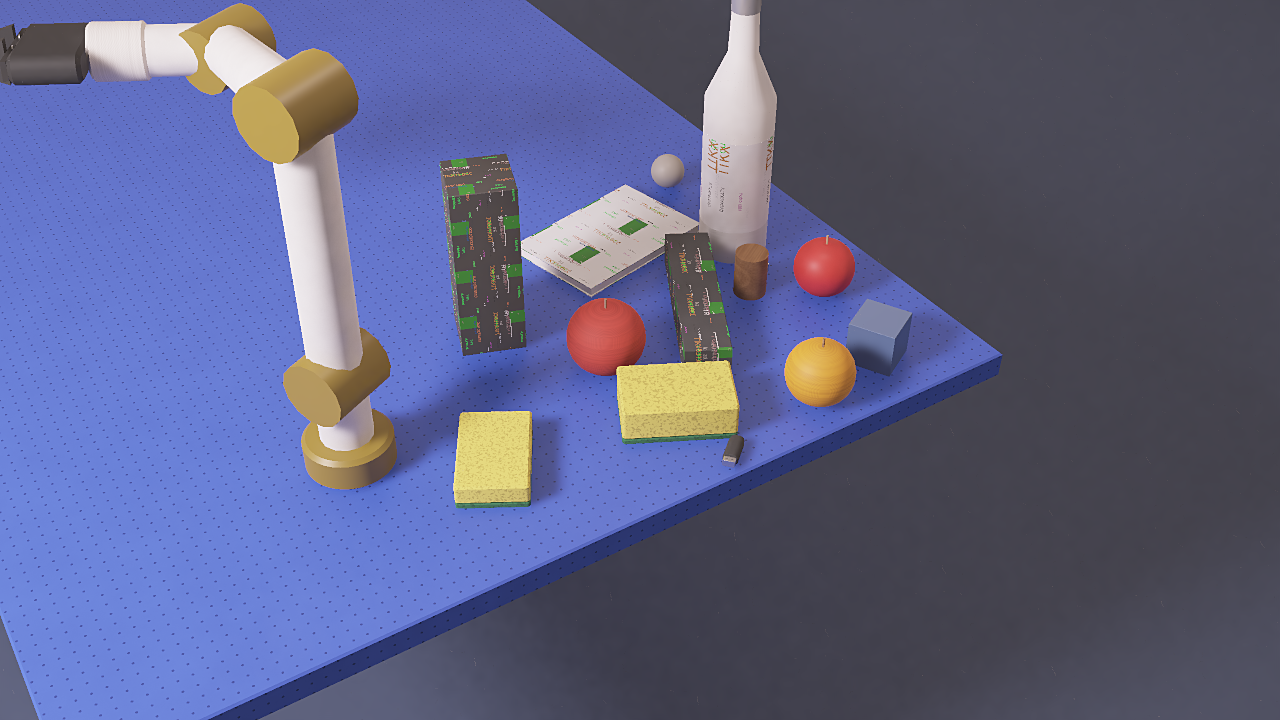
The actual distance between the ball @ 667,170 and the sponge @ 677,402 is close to 0.43 m.
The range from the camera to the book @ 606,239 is 1.55 m.
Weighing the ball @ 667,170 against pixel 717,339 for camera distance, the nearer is pixel 717,339.
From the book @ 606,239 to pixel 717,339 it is 0.24 m.
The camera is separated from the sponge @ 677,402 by 1.29 m.
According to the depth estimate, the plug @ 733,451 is 1.28 m from the camera.
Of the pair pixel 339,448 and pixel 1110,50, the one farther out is pixel 1110,50.
